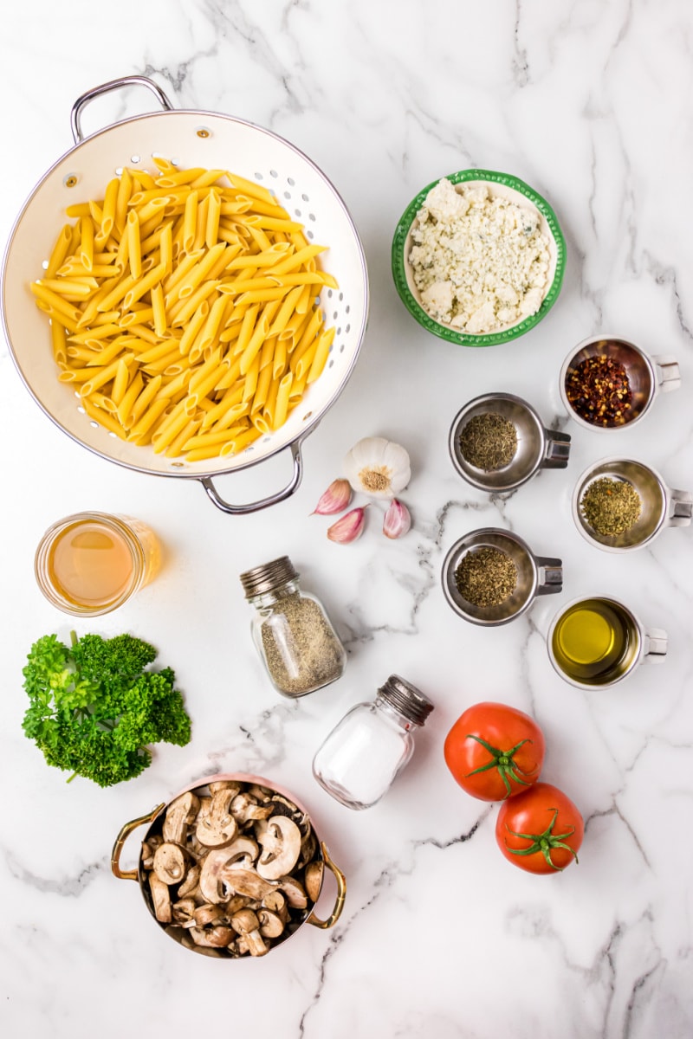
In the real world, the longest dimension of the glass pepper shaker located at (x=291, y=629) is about 9 cm.
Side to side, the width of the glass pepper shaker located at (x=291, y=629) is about 5 cm.
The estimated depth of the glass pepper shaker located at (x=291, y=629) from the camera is 66 cm.
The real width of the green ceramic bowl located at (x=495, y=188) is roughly 12 cm.
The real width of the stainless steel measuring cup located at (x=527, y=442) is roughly 6 cm.
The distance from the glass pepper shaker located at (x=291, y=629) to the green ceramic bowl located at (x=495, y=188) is 32 cm.
